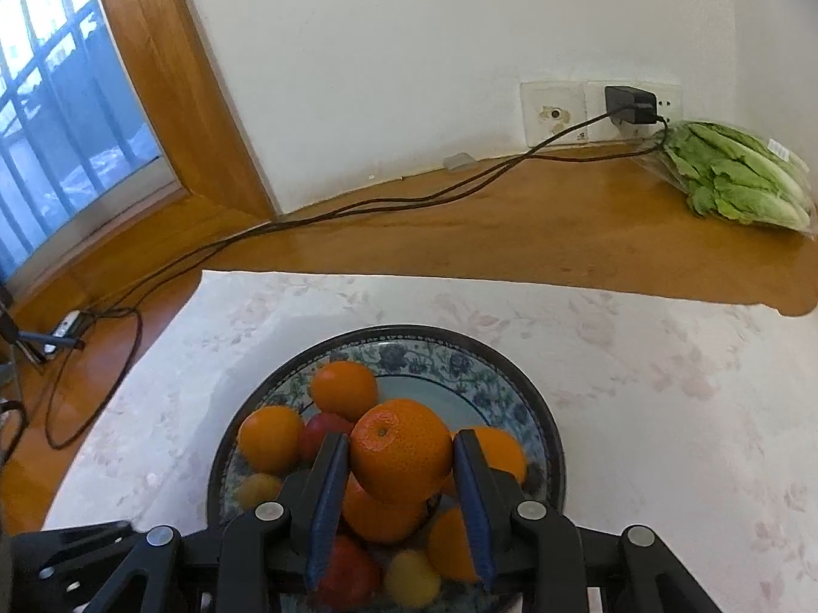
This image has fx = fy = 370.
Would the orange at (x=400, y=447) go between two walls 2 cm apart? No.
